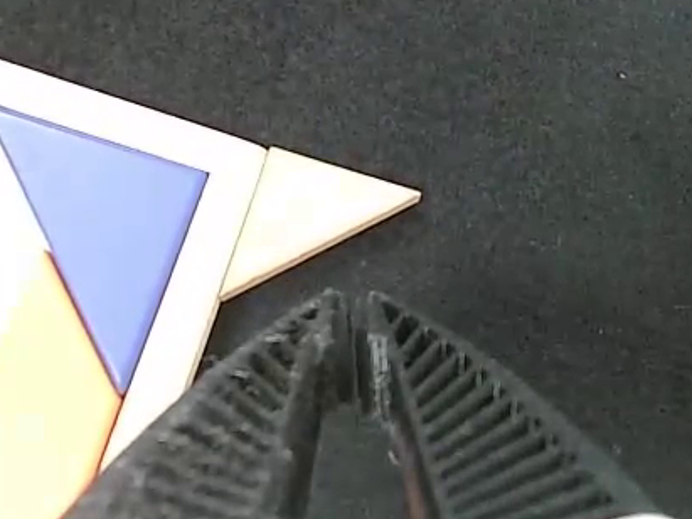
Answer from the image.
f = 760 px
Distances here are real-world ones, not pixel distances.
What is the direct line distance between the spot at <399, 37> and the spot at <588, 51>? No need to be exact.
5 cm
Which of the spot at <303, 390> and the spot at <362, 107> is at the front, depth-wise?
the spot at <303, 390>
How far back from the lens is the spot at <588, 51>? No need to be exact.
19 cm
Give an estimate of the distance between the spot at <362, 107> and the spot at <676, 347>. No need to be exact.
9 cm
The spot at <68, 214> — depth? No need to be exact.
16 cm
